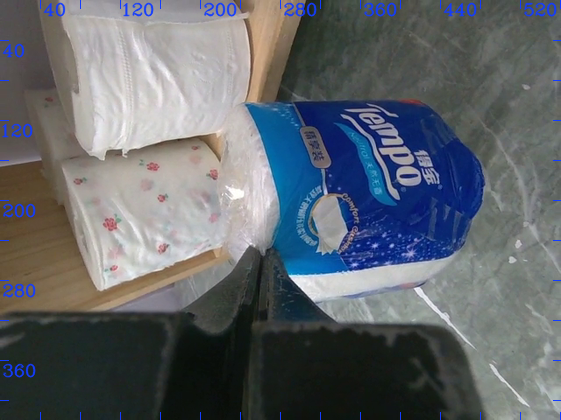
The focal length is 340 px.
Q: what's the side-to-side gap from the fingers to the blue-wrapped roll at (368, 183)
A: 1.3 inches right.
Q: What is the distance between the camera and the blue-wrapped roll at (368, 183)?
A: 5.1 inches.
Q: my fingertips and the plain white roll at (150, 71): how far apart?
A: 5.1 inches.
